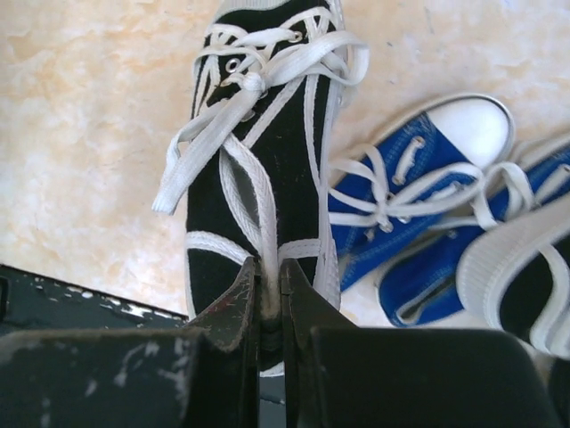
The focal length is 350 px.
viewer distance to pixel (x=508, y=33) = 12.0 inches.
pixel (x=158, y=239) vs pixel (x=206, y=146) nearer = Pixel (x=206, y=146).
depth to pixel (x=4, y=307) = 15.6 inches.
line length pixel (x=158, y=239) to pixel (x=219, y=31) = 9.2 inches.
